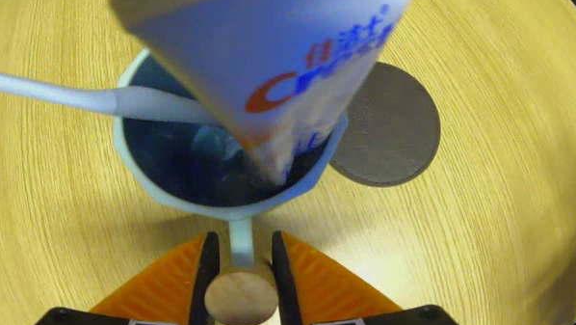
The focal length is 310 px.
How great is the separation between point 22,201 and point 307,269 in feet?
0.760

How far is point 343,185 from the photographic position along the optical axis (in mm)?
209

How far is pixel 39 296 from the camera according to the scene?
170mm

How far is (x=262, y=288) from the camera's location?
0.294ft

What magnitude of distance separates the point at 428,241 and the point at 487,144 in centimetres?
10.6

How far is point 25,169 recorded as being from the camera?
186 mm

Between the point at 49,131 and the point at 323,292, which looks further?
the point at 49,131

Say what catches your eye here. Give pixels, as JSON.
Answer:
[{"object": "cup", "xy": [226, 171]}]

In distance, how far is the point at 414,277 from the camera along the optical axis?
0.656 feet

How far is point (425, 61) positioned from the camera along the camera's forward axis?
0.766ft

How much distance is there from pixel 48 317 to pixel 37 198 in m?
0.183

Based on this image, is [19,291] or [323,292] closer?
[323,292]

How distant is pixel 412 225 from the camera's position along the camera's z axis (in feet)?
0.681

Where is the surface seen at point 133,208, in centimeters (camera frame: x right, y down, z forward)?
(-10.4, 4.0, 19.2)

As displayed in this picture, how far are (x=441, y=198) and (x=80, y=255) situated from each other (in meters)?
0.271

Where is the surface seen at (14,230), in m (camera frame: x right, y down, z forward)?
(-0.220, 0.078, 0.176)

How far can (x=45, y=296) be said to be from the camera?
0.171m
